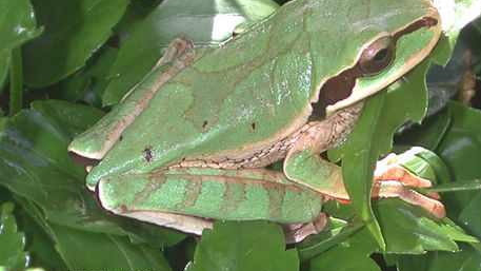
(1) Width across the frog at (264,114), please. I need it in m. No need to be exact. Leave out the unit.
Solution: 0.03
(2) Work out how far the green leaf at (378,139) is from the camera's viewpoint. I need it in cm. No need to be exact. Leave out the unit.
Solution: 16
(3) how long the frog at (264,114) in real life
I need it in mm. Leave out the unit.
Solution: 60
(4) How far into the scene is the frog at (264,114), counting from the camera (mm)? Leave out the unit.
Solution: 178
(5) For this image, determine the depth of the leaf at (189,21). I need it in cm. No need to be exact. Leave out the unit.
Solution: 19
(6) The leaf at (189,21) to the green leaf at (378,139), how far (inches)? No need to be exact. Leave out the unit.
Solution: 2
